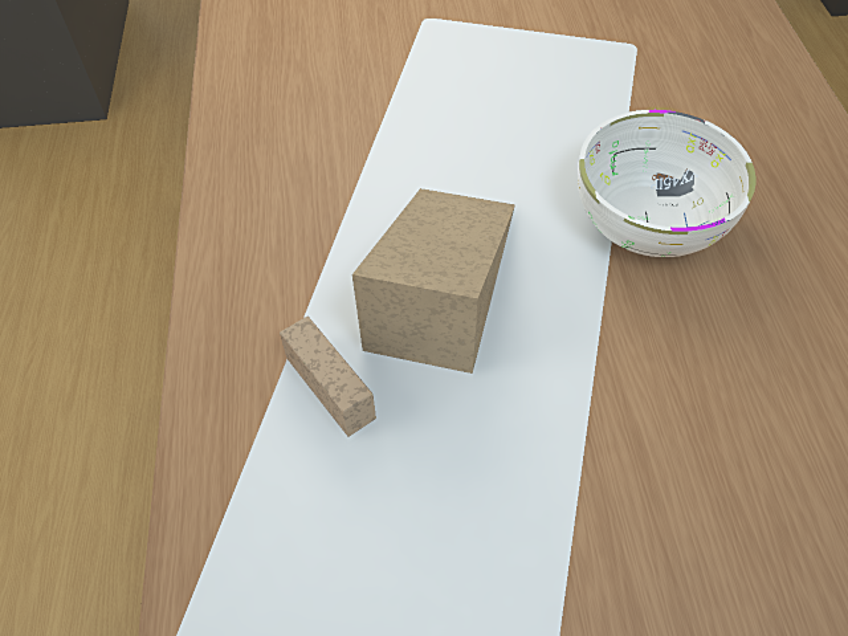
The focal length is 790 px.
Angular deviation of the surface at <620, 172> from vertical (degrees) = 42°
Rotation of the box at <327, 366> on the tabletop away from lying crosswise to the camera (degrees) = 53°
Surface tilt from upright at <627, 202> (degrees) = 90°
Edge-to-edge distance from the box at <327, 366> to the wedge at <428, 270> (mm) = 25 millimeters
